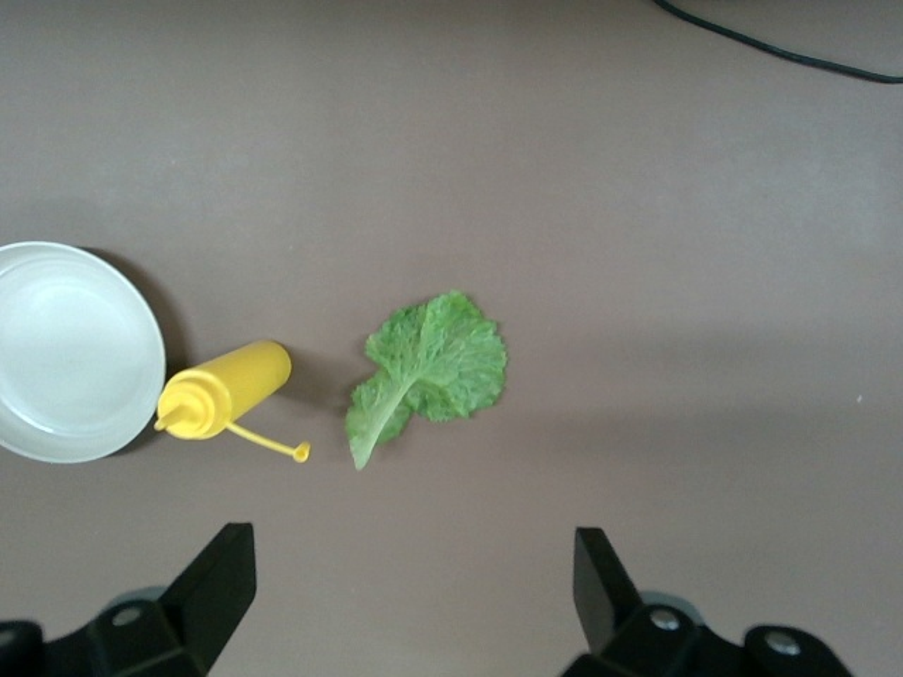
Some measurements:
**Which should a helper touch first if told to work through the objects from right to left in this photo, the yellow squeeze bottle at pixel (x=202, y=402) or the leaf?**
the leaf

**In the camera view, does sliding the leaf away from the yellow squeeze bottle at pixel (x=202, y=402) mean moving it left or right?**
right

